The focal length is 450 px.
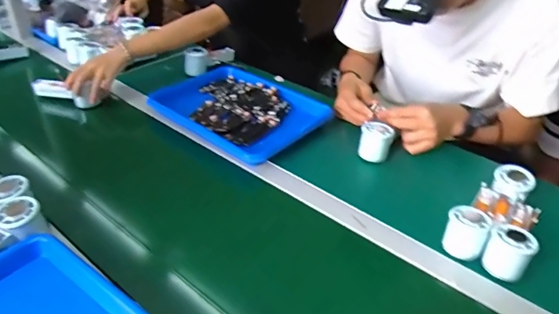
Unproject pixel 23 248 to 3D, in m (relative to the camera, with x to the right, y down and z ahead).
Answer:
(-0.350, 0.126, 0.610)

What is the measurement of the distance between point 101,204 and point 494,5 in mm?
1113

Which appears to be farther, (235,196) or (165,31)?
(235,196)

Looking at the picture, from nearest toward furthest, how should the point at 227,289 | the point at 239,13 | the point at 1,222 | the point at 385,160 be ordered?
1. the point at 1,222
2. the point at 385,160
3. the point at 239,13
4. the point at 227,289

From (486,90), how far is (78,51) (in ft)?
3.315

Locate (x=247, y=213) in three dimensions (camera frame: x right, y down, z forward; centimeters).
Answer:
(-10.2, 18.1, 142.3)

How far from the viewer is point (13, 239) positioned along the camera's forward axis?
0.614 m

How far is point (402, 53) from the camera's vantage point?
1.086 metres

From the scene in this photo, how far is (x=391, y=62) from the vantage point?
1.130 m

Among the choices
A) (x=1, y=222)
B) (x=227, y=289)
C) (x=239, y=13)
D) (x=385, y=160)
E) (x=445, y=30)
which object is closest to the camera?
(x=1, y=222)

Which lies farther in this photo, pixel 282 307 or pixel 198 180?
pixel 282 307

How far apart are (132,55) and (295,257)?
875 mm

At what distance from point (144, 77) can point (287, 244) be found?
28.89 inches

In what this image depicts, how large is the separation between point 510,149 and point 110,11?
173.1 cm

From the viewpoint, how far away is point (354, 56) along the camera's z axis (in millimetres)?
1173

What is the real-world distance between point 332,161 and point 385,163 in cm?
10.8

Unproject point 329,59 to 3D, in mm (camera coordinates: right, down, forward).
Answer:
(228, -441, 2030)

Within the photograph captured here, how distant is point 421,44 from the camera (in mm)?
1031

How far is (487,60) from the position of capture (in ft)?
3.164

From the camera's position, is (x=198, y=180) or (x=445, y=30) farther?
(x=198, y=180)

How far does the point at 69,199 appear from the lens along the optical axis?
1.243m

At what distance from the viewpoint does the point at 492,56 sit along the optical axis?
3.147 ft

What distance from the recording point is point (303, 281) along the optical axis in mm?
1548
